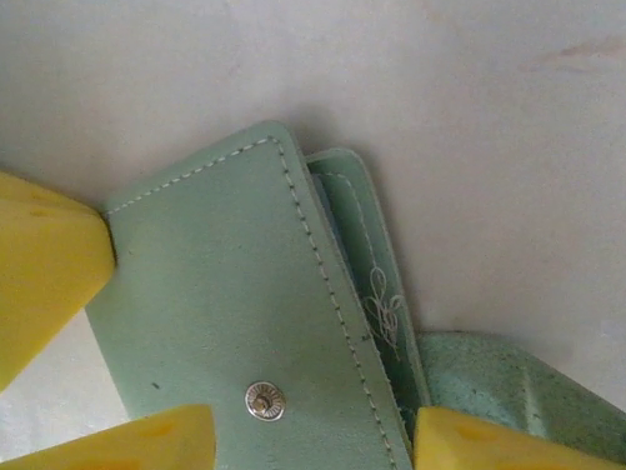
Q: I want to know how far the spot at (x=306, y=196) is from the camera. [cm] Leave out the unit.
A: 8.8
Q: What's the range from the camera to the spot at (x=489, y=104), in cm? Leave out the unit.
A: 8.5
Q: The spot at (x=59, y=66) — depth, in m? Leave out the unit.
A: 0.110
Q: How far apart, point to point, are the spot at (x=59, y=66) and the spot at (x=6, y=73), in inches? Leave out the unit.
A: 0.6
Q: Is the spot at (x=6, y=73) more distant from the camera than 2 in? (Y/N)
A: Y
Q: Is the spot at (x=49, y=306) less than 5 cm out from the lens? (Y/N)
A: N
